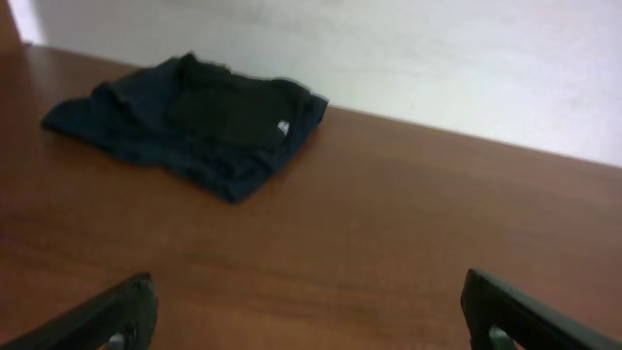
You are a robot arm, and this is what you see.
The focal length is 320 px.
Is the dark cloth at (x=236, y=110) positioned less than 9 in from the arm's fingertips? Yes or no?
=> no
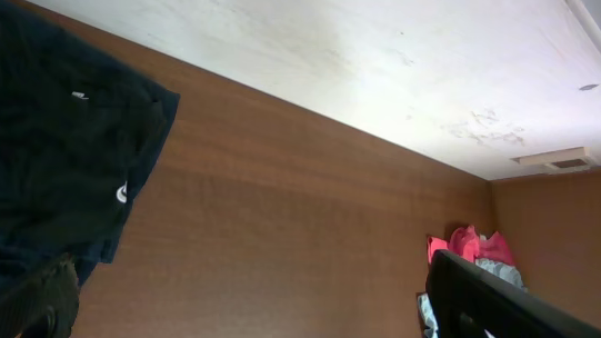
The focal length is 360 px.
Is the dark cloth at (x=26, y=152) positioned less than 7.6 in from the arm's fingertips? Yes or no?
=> no
